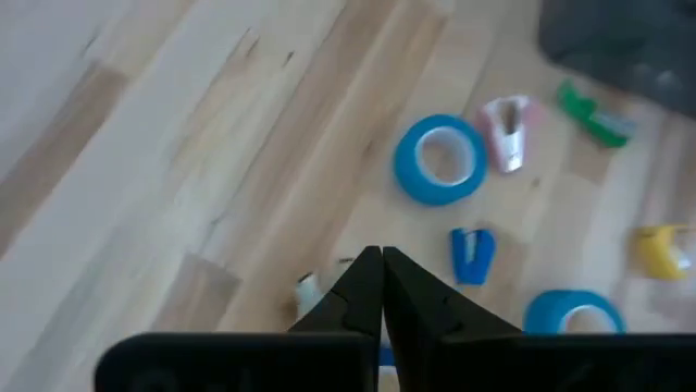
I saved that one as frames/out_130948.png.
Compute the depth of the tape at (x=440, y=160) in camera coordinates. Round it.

Approximately 27 cm

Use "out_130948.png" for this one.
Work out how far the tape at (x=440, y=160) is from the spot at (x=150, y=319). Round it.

Approximately 22 cm

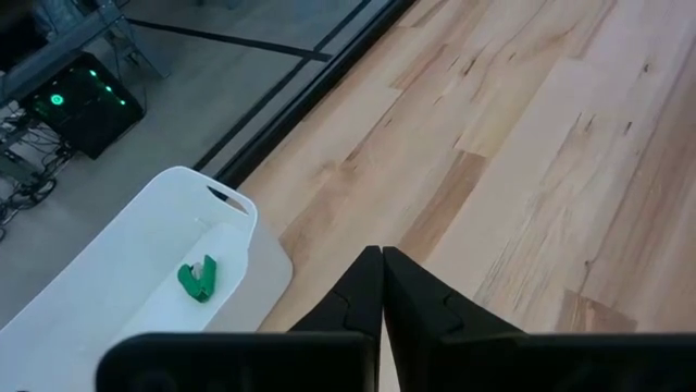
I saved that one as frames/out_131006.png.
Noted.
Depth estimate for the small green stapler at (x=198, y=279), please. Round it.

Approximately 31 cm

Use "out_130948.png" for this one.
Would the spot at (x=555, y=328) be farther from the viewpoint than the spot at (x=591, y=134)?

No

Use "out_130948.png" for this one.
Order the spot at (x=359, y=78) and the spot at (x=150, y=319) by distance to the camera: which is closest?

The spot at (x=150, y=319)

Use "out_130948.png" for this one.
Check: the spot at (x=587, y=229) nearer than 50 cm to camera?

Yes

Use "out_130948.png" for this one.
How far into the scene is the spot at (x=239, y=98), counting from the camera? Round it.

Approximately 25 cm

